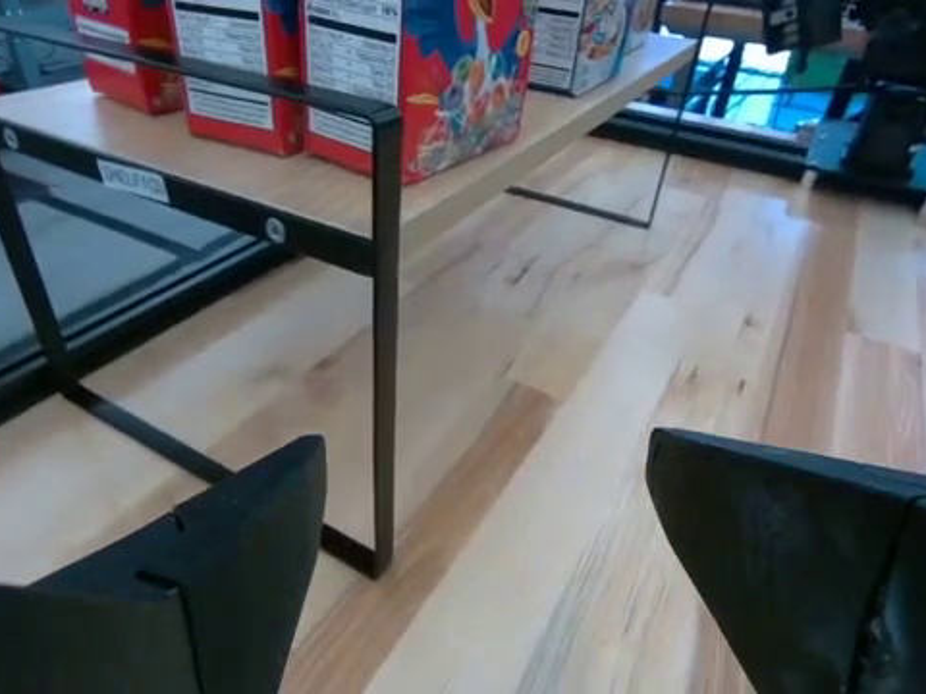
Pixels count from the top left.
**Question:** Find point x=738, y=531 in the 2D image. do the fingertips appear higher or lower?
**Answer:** In the 2D image, the fingertips appear higher than point x=738, y=531.

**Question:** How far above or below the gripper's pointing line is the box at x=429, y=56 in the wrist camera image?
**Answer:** Move 7.4 cm up.

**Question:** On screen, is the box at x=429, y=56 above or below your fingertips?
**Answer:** In the picture, the box at x=429, y=56 is above the fingertips.

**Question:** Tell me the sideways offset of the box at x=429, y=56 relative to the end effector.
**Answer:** Around 1.0 cm left.

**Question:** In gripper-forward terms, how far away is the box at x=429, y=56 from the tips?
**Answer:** 10.0 cm from the fingertips.

